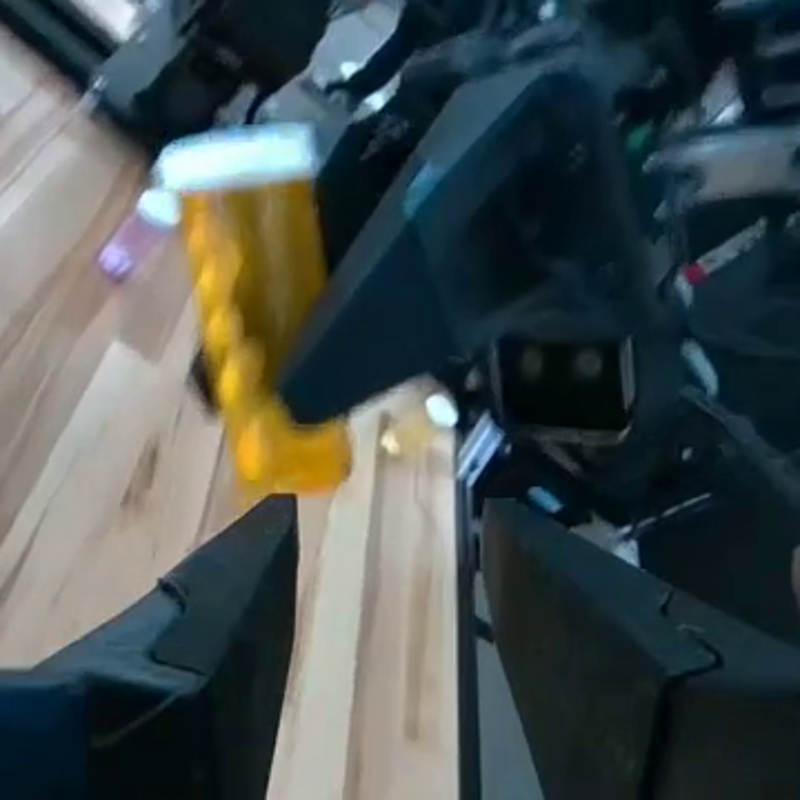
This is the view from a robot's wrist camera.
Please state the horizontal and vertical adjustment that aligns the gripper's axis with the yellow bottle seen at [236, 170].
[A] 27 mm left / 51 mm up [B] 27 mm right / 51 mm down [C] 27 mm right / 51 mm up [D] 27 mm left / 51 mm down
[A] 27 mm left / 51 mm up

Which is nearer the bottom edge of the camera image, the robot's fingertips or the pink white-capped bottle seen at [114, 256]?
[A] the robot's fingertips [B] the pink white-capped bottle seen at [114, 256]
[A] the robot's fingertips

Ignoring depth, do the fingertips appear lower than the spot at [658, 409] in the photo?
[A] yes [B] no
[A] yes

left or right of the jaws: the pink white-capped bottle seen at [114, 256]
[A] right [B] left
[B] left

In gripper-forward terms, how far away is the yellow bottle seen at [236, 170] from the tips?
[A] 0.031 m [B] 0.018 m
[A] 0.031 m

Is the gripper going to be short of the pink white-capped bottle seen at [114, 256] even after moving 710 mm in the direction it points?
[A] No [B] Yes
[A] No

